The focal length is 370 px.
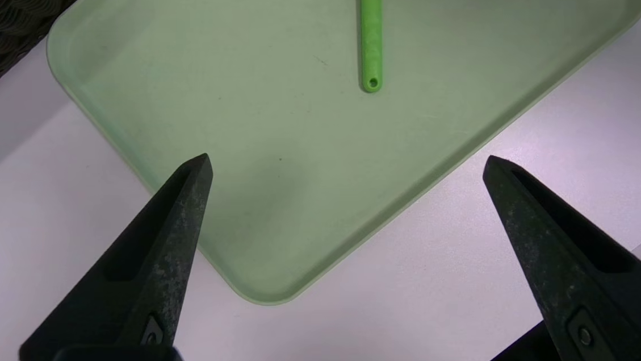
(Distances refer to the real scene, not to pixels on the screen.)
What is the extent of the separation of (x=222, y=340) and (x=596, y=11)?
1.244ft

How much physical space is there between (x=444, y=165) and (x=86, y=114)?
10.65 inches

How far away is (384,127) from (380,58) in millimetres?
49

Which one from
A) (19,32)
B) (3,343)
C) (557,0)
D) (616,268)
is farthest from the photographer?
(3,343)

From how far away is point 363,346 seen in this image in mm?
287

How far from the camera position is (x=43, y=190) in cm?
28.4

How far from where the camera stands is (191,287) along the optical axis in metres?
0.287

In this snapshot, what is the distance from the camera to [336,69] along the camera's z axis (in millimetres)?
274

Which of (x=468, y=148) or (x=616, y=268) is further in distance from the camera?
(x=468, y=148)

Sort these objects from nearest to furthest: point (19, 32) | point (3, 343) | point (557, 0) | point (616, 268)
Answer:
point (616, 268) → point (19, 32) → point (557, 0) → point (3, 343)

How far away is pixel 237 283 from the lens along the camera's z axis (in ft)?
0.928

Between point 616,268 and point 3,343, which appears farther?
point 3,343

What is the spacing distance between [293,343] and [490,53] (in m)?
0.268

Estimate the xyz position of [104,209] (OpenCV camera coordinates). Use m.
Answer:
(-0.169, 0.023, 0.284)

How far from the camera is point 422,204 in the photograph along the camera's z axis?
11.02 inches

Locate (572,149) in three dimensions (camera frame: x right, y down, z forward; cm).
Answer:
(19.1, -2.3, 27.5)

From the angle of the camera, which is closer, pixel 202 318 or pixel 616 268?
pixel 616 268

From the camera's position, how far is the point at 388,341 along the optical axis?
286 mm

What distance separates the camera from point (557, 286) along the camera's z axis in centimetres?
8.7

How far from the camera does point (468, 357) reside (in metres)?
0.287

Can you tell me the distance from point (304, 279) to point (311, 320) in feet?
0.112

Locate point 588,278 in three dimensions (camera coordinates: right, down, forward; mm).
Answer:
(56, 20, 76)

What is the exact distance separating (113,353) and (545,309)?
0.320 feet
